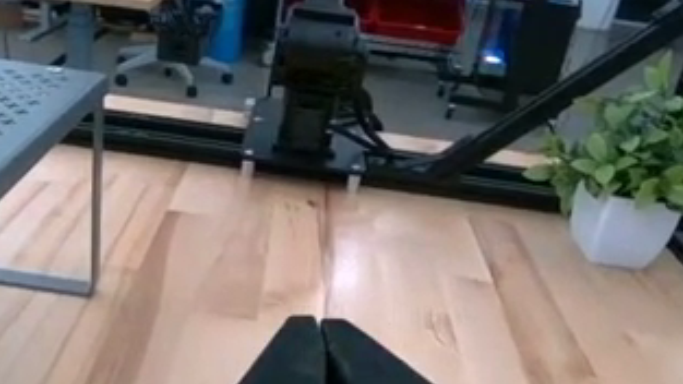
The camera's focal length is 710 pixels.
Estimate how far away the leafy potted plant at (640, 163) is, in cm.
59.6
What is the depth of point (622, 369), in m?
0.481
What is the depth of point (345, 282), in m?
0.542
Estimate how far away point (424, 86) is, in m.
4.453
